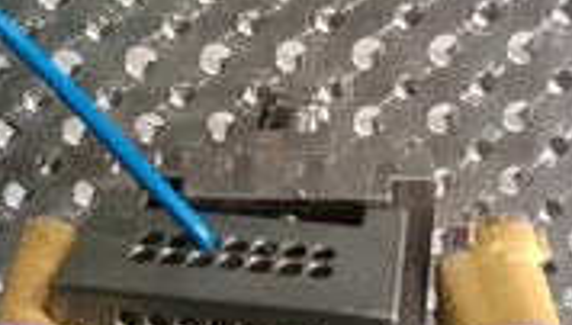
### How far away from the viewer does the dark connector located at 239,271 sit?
Close to 5.7 in.

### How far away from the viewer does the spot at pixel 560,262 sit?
Close to 11.2 in.

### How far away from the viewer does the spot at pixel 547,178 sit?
Close to 10.7 in.

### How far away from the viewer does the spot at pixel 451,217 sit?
Close to 11.0 in.

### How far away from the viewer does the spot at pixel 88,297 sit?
Close to 5.8 in.

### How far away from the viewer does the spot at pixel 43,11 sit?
Close to 9.8 in.

